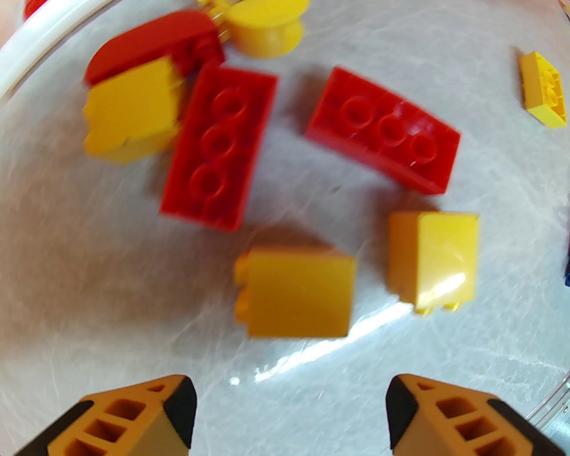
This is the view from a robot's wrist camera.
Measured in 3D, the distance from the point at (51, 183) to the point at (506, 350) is 30.5cm.
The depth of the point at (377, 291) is 13.8cm.
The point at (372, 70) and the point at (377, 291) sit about 11.0cm from each other.
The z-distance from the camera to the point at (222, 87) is 10.6cm.
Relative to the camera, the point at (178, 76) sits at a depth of 10.9cm.
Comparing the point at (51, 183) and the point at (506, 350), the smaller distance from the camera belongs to the point at (51, 183).
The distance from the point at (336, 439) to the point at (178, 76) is 21.0cm.
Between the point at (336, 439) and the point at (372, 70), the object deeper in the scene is the point at (336, 439).
